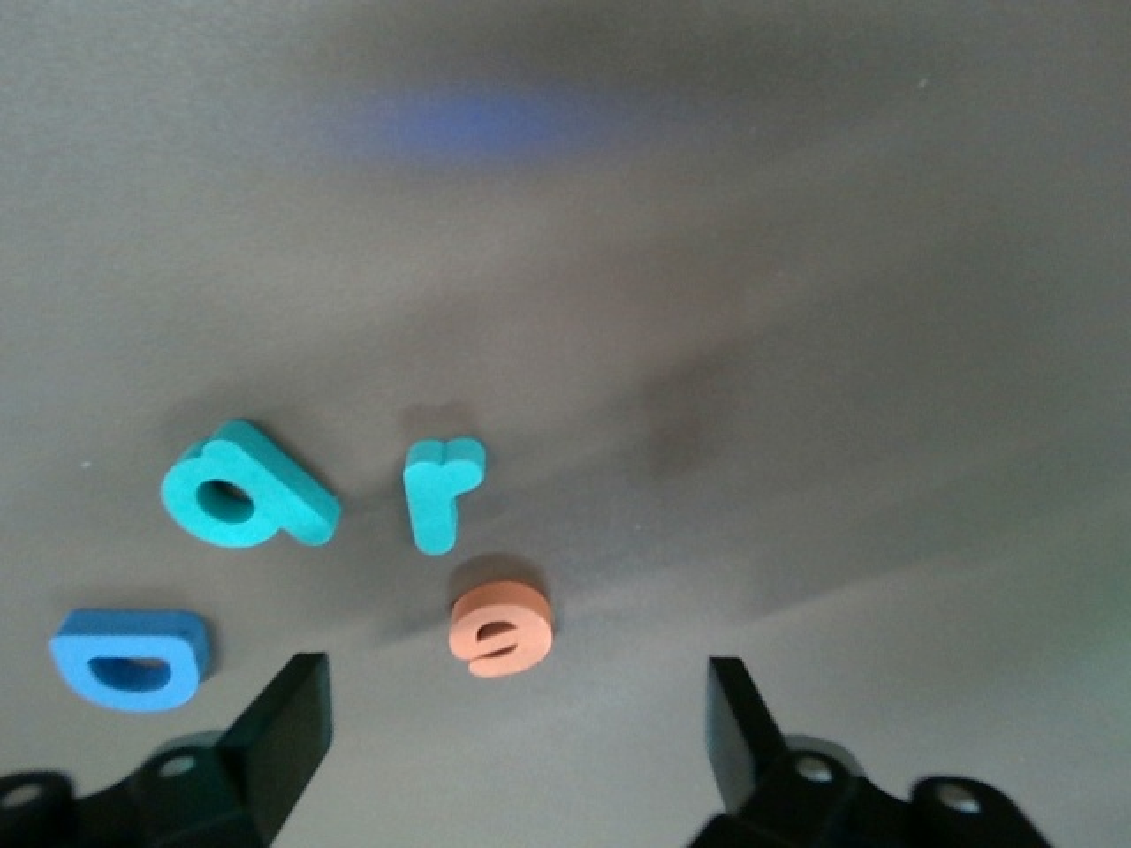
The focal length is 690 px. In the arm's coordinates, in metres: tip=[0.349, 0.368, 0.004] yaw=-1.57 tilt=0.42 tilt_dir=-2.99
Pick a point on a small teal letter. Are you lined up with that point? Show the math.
Small teal letter: at (234, 490)
Going straight down, the gripper lands at: (523, 647)
Error right in the image ≈ -0.060 m
Error up in the image ≈ 0.050 m
Image right, in the arm's axes = (cos(yaw), sin(yaw)) = (cos(-1.57), sin(-1.57)) = (0.001, -1.000)
Image up, in the arm's axes = (-sin(yaw), cos(yaw)) = (1.000, 0.001)
Move = error right · image right + error up · image up = -0.060 · (0.001, -1.000) + 0.050 · (1.000, 0.001) = (0.050, 0.060) m
Target = tip + move = (0.349, 0.368) + (0.050, 0.060) = (0.399, 0.428) m
Length of the move = √(0.050² + 0.060²) = 0.078 m
Lined up (within 0.02 m)? 0.078 ≥ 0.02, so no
